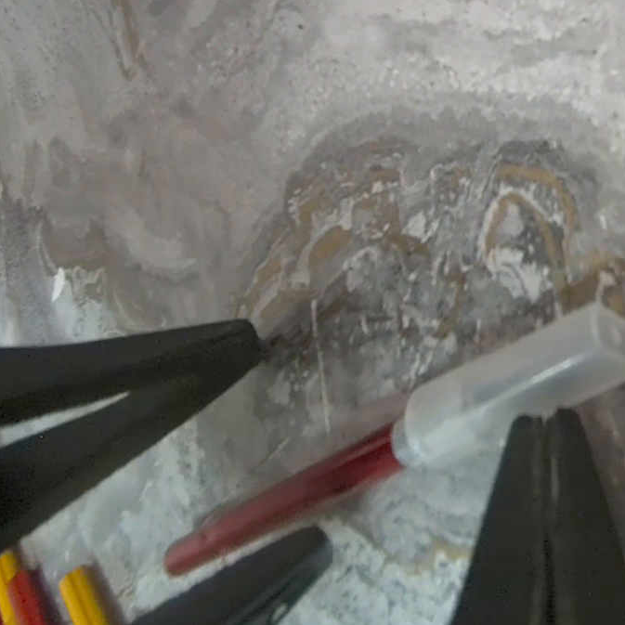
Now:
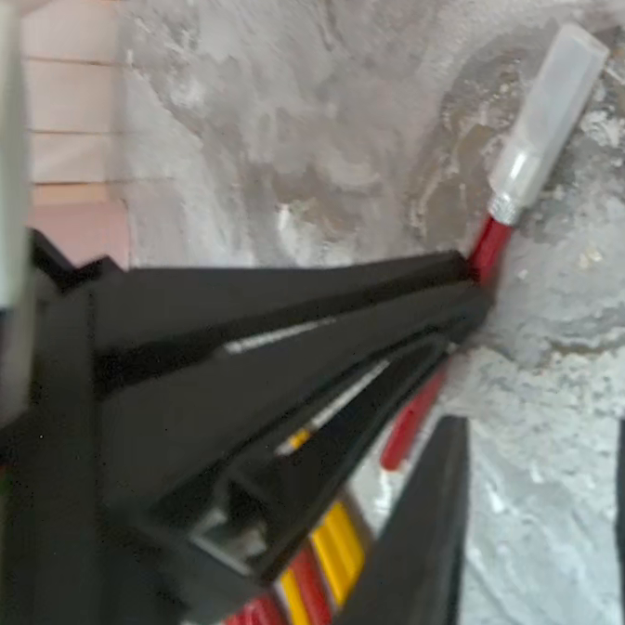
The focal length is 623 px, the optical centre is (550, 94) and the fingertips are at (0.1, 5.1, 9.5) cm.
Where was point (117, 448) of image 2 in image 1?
out of view
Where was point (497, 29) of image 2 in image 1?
[369, 104]
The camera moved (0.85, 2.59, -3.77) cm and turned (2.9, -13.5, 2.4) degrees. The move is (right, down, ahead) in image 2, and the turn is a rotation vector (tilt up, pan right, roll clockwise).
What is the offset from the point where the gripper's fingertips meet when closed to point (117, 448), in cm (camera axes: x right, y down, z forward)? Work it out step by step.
Match in image 1: out of view, so can't triangulate
Estimated depth ≈ 10.4 cm
Right of the camera ≈ -7.2 cm
Down from the camera ≈ 5.5 cm
Offset = (right, down, depth) - fingertips = (-7.2, 5.5, 10.4) - (0.1, 5.1, 9.5) = (-7.3, 0.4, 0.9) cm
Between the fingers? no
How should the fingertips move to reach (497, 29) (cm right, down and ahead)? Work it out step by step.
Match in image 1: (369, 104)
Lens distortion: small
Corrected for the turn = (369, 104) rotated by (-2.9, 13.5, -2.4) degrees = (522, 139)
Shift in y = 139 - 29 = 110 px
Pixels from centre = 139 - 94 = 45 px
Depth = (focal length × move down - pixels from centre × move ahead) / shift = (623 × 2.59 - 45 × (-3.77)) / 110 = (1613.57 - (-169.65)) / 110 = 1783.22 / 110 = 16.2 cm
Right of the camera = (x - centre x) × depth / focal length = (497 - 550) × 16.2 / 623 = -1.4 cm
Down from the camera = (y - centre y) × depth / focal length = (29 - 94) × 16.2 / 623 = -1.7 cm
Offset = (right, down, depth) - fingertips = (-1.4, -1.7, 16.2) - (0.1, 5.1, 9.5) = (-1.5, -6.8, 6.7) cm
Between the fingers? no
